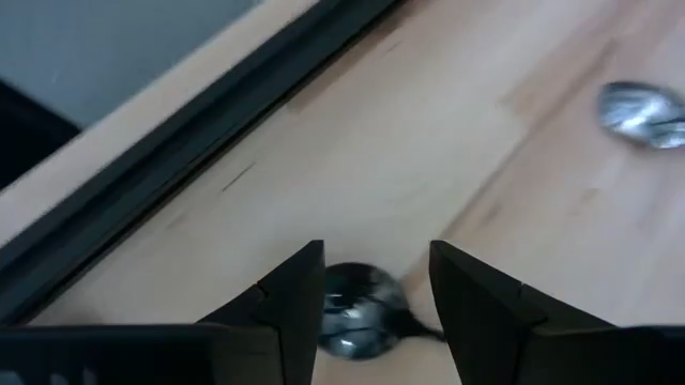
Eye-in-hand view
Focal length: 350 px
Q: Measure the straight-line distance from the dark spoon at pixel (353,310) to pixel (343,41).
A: 119 millimetres.
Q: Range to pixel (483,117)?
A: 177 millimetres.
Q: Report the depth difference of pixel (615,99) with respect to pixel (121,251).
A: 53 millimetres.
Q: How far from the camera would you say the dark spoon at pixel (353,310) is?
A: 130 millimetres.
